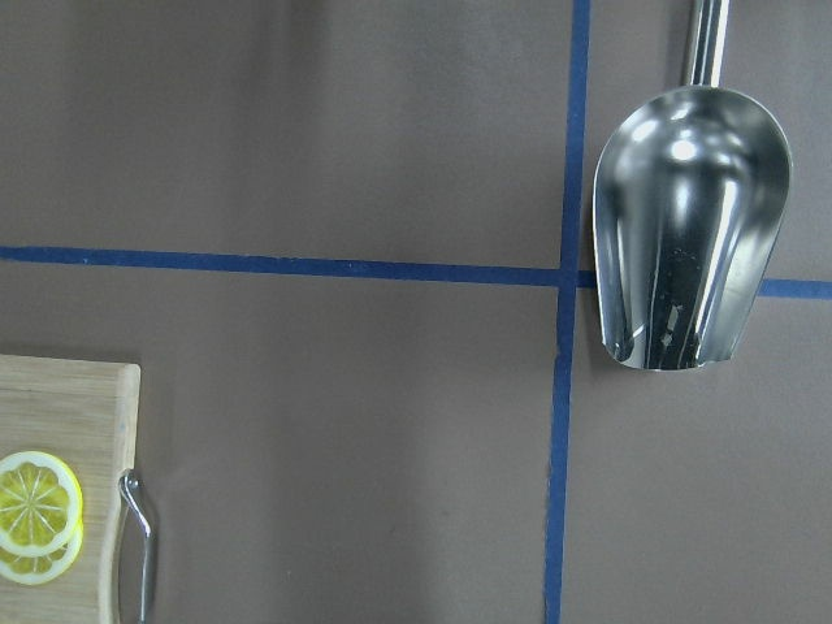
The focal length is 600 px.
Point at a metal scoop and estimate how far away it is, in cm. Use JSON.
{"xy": [688, 228], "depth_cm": 31.7}
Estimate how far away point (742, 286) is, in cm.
31.7
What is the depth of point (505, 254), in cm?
34.9
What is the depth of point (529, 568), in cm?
34.3
